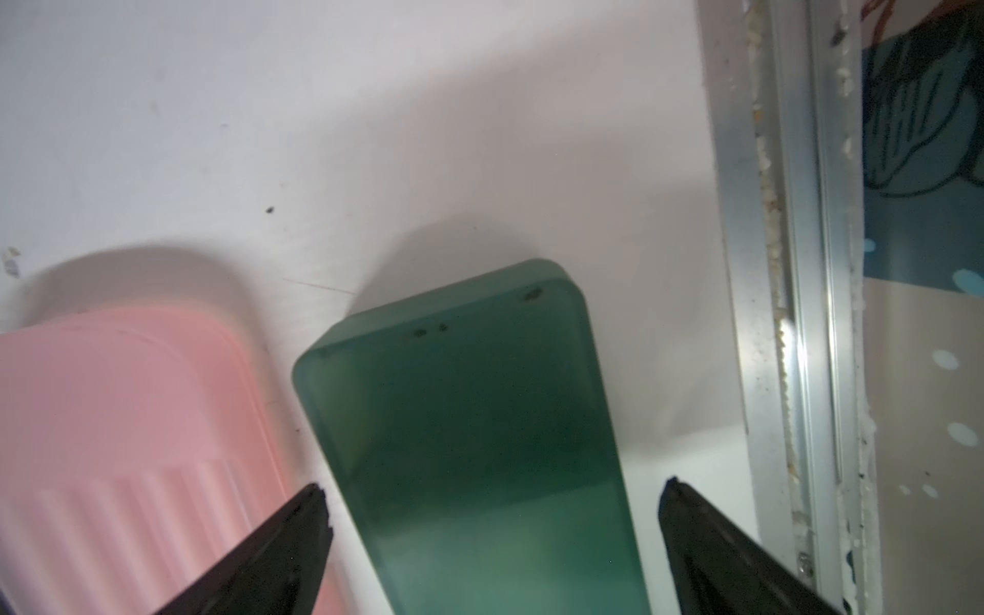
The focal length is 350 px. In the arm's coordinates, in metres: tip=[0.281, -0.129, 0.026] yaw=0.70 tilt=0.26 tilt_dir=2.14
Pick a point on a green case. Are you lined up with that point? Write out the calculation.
Green case: pixel (468, 425)
Spot straight below the gripper: (492, 462)
Error right in the image ≈ -0.007 m
Error up in the image ≈ 0.027 m
Image right, in the arm's axes = (cos(yaw), sin(yaw)) = (cos(0.70), sin(0.70)) = (0.765, 0.644)
Image up, in the arm's axes = (-sin(yaw), cos(yaw)) = (-0.644, 0.765)
Move = error right × image right + error up × image up = -0.007 × (0.765, 0.644) + 0.027 × (-0.644, 0.765) = (-0.023, 0.016) m
Target = tip + move = (0.281, -0.129) + (-0.023, 0.016) = (0.258, -0.113) m
Distance to move = √((-0.023)² + 0.016²) = 0.028 m
Lined up (within 0.02 m)? 0.028 ≥ 0.02, so no
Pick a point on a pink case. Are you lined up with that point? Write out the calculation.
Pink case: pixel (123, 405)
Spot straight below the gripper: (492, 462)
Error right in the image ≈ -0.102 m
Error up in the image ≈ 0.025 m
Image right, in the arm's axes = (cos(yaw), sin(yaw)) = (cos(0.70), sin(0.70)) = (0.765, 0.644)
Image up, in the arm's axes = (-sin(yaw), cos(yaw)) = (-0.644, 0.765)
Move = error right × image right + error up × image up = -0.102 × (0.765, 0.644) + 0.025 × (-0.644, 0.765) = (-0.094, -0.047) m
Target = tip + move = (0.281, -0.129) + (-0.094, -0.047) = (0.187, -0.176) m
Distance to move = √((-0.094)² + (-0.047)²) = 0.105 m
Lined up (within 0.02 m)? 0.105 ≥ 0.02, so no
